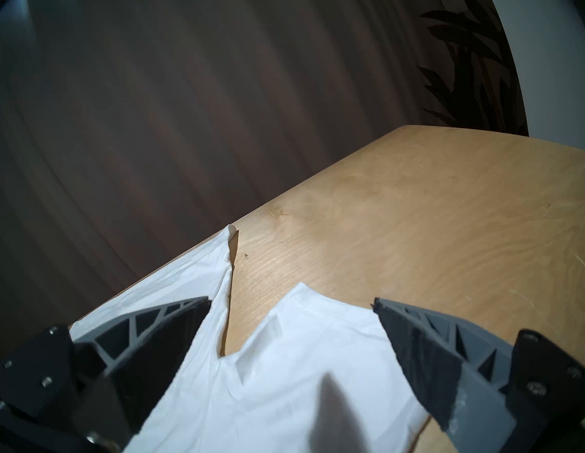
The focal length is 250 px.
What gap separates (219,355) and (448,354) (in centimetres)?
21.9

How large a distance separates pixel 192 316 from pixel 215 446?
136 mm

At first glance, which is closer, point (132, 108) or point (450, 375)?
point (450, 375)

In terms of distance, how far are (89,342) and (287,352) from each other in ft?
0.522

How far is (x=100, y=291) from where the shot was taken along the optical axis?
1098 millimetres

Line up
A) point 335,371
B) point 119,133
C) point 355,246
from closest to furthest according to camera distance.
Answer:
point 335,371, point 355,246, point 119,133

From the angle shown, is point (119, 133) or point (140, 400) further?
point (119, 133)

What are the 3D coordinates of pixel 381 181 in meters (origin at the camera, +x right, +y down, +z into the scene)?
(0.133, -0.068, 0.367)

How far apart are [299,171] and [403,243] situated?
0.844 meters

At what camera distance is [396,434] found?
0.362ft

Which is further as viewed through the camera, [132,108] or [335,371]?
[132,108]

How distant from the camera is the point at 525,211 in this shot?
186 millimetres

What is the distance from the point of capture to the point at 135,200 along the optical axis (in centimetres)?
97.6

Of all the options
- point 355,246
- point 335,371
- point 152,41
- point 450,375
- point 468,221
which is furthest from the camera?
point 152,41

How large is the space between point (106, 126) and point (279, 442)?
112.8cm

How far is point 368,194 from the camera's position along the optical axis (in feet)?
1.145

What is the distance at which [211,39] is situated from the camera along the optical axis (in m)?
0.807

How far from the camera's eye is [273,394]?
0.167 m

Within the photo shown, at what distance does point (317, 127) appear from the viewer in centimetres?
98.1

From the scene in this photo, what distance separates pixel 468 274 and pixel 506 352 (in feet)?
0.465

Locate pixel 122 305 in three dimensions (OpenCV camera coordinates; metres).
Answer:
(-0.345, 0.160, 0.465)

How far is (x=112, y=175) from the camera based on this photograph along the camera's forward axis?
92.3 centimetres

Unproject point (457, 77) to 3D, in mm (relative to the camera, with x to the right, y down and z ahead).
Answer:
(593, -536, 787)
